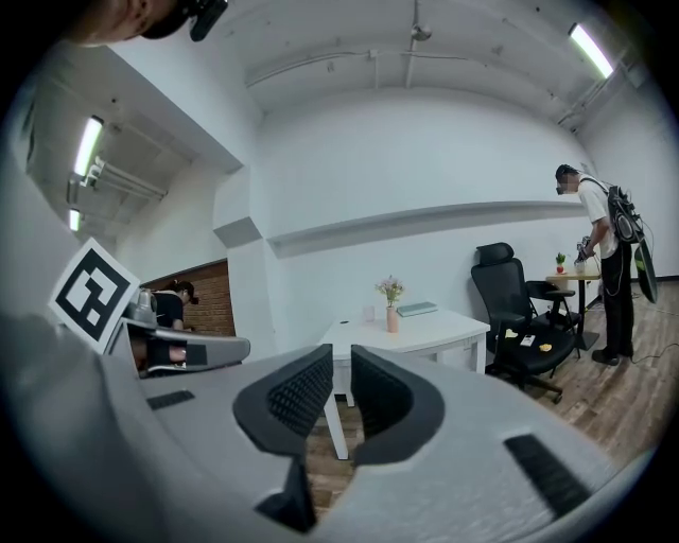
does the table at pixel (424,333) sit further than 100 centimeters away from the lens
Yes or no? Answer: no
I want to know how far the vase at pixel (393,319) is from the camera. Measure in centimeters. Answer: 76.7 centimeters
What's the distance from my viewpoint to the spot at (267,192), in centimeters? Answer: 125.5 centimeters
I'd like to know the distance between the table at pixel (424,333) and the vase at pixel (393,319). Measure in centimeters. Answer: 16.8 centimeters
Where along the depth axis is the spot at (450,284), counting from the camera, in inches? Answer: 44.0 inches
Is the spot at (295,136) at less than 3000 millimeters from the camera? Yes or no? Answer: yes
